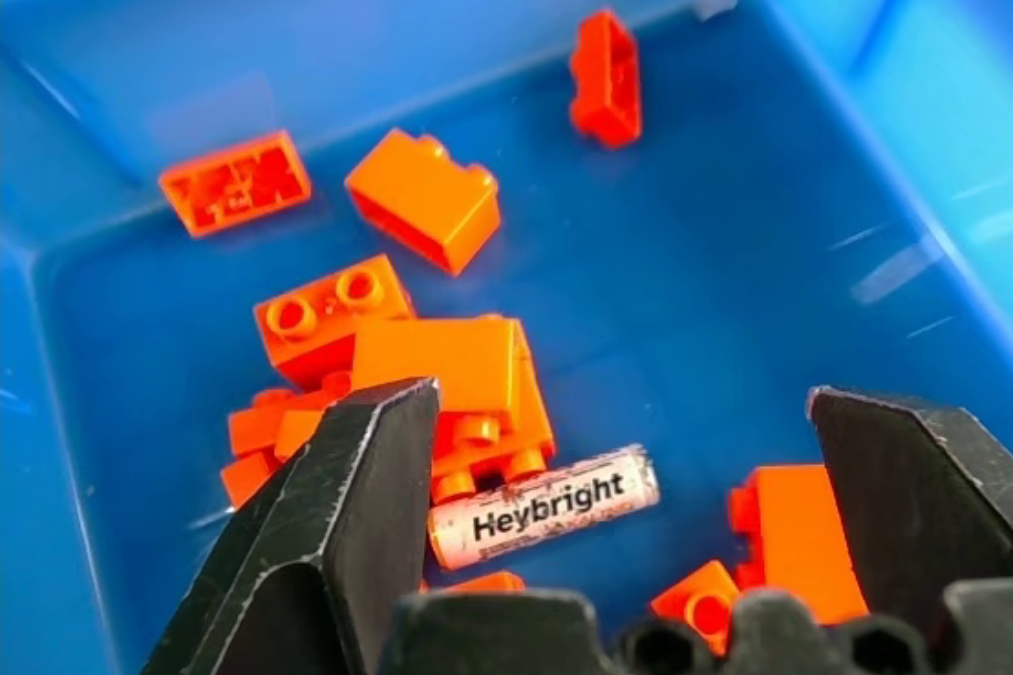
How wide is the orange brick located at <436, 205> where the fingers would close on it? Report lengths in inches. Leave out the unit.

0.9

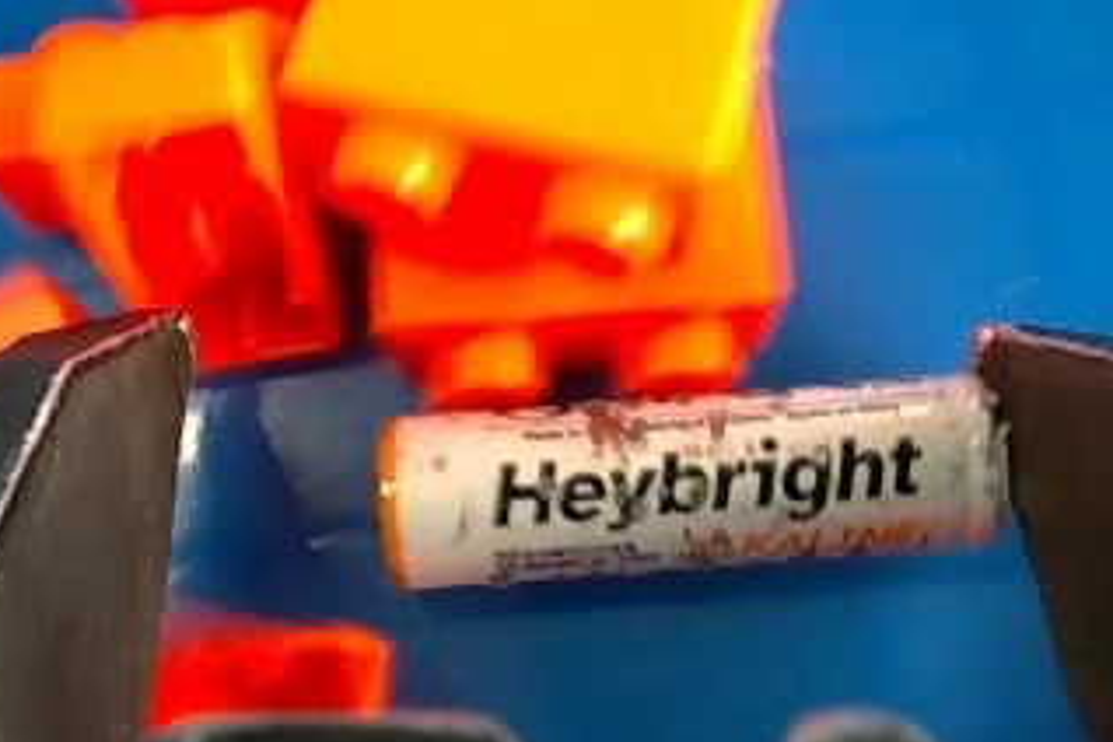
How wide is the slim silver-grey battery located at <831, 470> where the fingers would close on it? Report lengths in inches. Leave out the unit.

0.5

